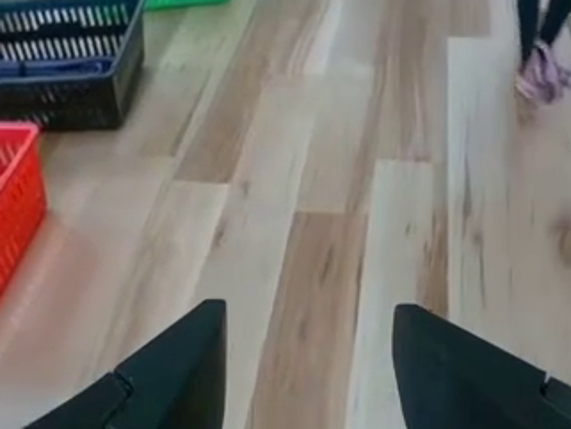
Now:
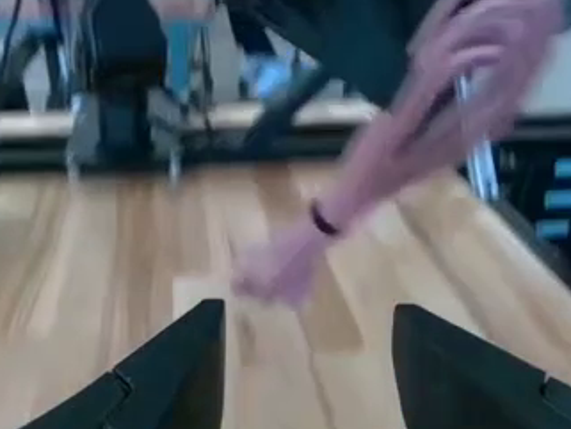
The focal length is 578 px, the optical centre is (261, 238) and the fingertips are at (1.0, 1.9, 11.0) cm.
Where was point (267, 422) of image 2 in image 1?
[543, 185]
